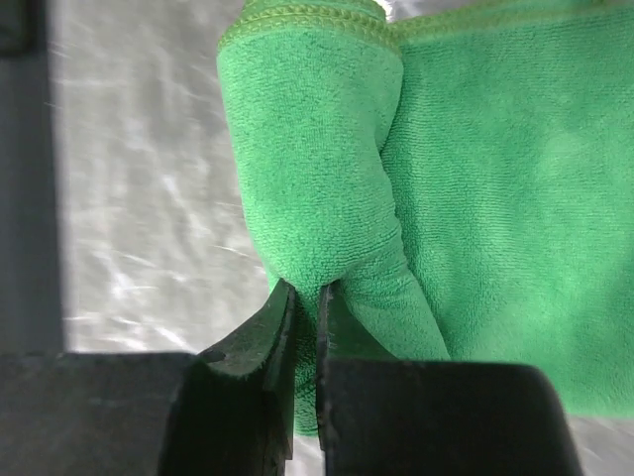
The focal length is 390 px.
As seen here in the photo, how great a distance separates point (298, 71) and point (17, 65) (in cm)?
24.3

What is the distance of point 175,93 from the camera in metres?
0.206

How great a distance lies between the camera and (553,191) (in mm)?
135

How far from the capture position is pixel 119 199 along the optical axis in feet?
0.760

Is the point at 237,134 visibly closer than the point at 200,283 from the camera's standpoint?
Yes

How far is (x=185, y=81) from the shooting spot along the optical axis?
0.203m

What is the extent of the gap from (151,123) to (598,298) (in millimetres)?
225

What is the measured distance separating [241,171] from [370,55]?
0.185 feet

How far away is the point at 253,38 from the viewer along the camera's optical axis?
11.7cm

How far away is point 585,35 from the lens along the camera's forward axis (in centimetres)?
12.9

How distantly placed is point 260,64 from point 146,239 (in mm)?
148

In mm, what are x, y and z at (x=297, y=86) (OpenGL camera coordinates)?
(-8, 45, -118)

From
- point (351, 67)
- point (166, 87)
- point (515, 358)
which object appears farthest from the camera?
point (166, 87)

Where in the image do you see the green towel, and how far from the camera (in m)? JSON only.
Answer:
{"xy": [317, 179], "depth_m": 0.121}

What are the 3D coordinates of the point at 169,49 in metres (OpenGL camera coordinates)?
(-0.082, 0.099, -0.204)

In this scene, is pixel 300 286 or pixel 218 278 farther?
pixel 218 278

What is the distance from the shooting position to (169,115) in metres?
0.209

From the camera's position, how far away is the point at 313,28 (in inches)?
4.54
